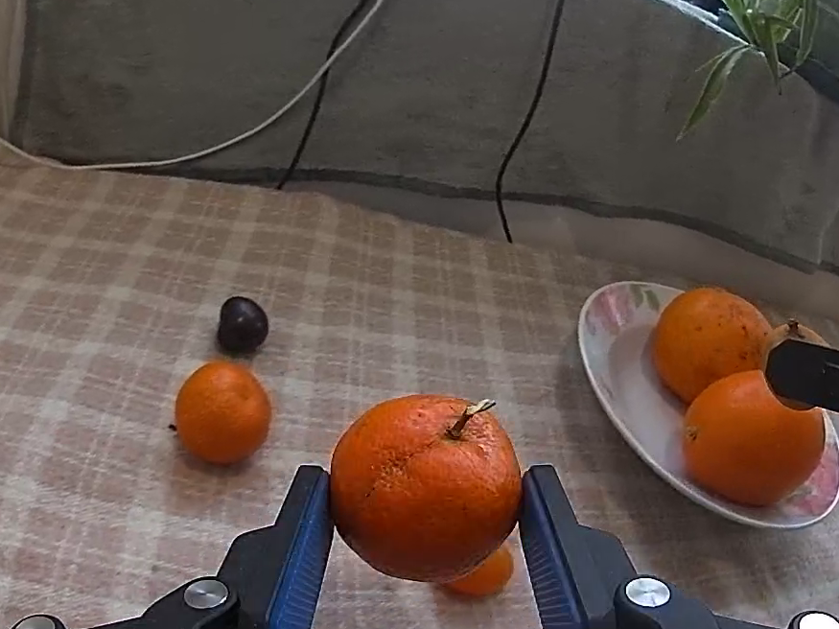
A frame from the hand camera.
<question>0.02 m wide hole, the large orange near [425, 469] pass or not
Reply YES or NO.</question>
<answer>NO</answer>
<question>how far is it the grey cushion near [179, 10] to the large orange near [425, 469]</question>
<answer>0.333 m</answer>
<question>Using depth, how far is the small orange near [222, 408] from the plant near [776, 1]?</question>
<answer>0.343 m</answer>
